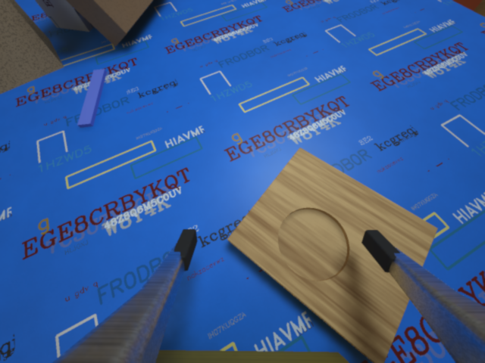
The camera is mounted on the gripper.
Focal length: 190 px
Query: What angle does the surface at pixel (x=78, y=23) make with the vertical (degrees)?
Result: ~0 deg
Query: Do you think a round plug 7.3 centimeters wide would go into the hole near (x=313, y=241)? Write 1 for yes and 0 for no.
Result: 0
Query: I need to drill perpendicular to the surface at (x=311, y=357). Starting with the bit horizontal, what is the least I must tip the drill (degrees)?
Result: ~0 deg
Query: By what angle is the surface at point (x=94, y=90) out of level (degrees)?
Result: ~1 deg
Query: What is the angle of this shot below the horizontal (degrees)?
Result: ~66 deg
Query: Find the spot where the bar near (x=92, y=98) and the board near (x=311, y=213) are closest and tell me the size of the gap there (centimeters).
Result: ~17.1 centimeters
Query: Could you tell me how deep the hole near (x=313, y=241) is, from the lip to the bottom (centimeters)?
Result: ~0.4 centimeters
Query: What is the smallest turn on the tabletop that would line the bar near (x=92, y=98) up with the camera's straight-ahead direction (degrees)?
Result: ~2 deg
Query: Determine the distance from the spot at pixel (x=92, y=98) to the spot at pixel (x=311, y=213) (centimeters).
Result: ~23.5 centimeters
